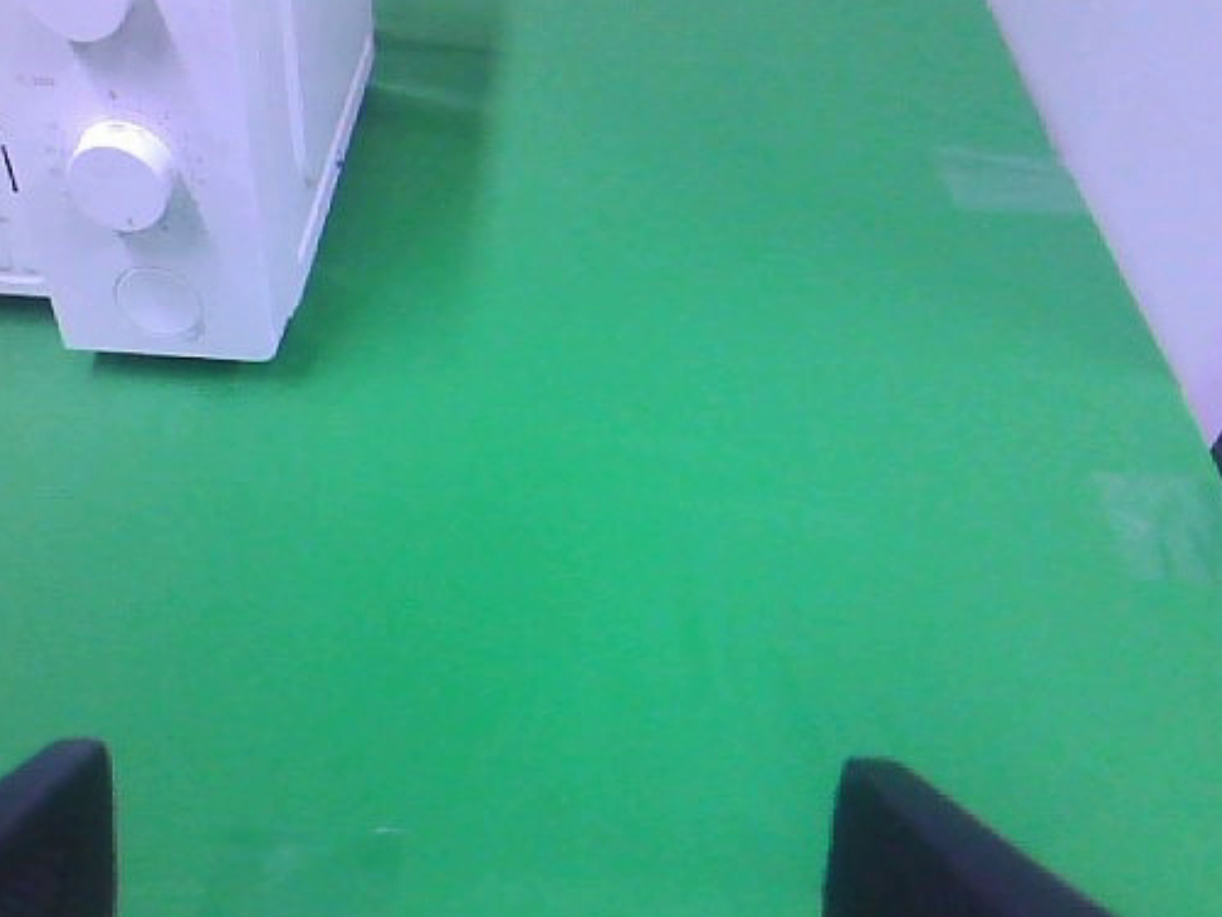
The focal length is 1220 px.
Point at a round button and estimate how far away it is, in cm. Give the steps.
Location: (155, 297)
Opposite edges: (118, 301), (201, 301)
Size in the image = 201 - 118 = 83 px
Actual size ≈ 3.3 cm
Depth = focal length × actual size / size in the image = 1220 × 3.3 / 83 = 48.5 cm
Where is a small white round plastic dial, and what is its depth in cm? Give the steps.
Location: (123, 174)
Opposite edges: (103, 223), (141, 128)
Size in the image = √((141 - 103)² + (223 - 128)²) = 102 px
Actual size ≈ 3.7 cm
Depth = focal length × actual size / size in the image = 1220 × 3.7 / 102 = 44.3 cm
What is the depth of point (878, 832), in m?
0.110
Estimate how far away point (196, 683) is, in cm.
41.9
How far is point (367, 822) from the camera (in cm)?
38.4
